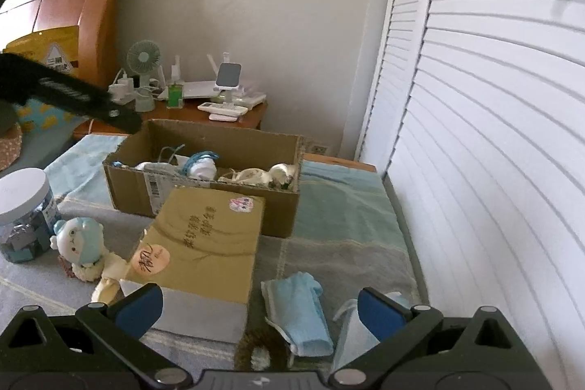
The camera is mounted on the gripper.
Question: To help someone find the folded blue face mask, should I tell them to look left of the blue-haired doll in the image?
Answer: no

Question: Nudge the folded blue face mask a little leftward in the picture: are the blue-haired doll and the folded blue face mask then further apart or closer together?
Answer: closer together

Question: Would cropping away the right half of this picture keep the part of the cardboard box at (129, 187) in view?
Answer: yes

Question: Suppose a toy car drives from the cardboard box at (129, 187) straight to the photo's left side. Does it have to cross the middle of the photo?
Answer: no

Question: With y measured upward from the image's bottom edge, which of the blue-haired doll or the folded blue face mask comes first when sorting by y ascending?
Answer: the folded blue face mask

